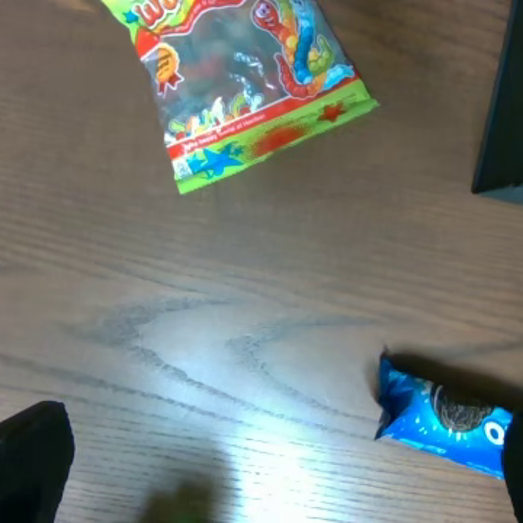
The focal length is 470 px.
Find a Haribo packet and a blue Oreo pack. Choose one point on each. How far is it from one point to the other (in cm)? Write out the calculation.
Haribo packet: at (256, 80), depth ≈ 29.5 cm
Blue Oreo pack: at (446, 423), depth ≈ 29.9 cm
Difference across the image ≈ 24.8 cm
Depth difference = 29.9 - 29.5 = 0.4 cm
Straight-line distance = √(difference across the image² + depth difference²) = √(24.8² + 0.4²) = 24.8 cm
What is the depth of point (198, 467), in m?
0.338
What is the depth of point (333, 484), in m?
0.342
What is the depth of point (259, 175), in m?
0.328
